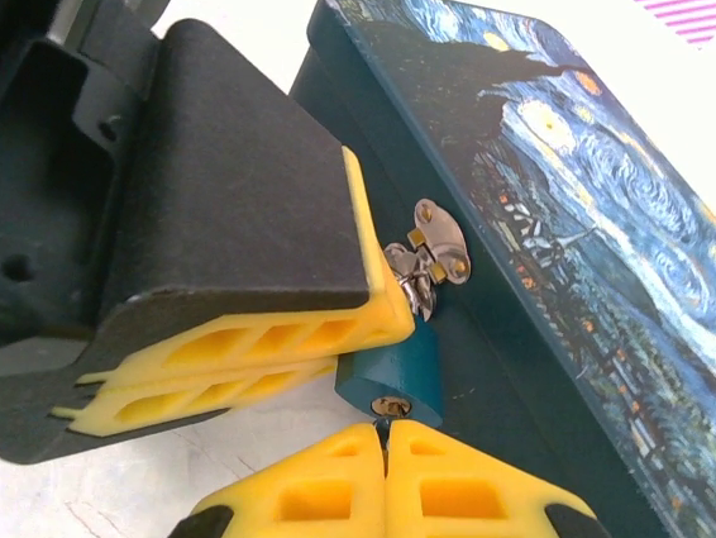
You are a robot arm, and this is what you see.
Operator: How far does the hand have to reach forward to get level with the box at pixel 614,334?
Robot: 31 mm
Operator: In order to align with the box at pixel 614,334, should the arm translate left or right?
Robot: right
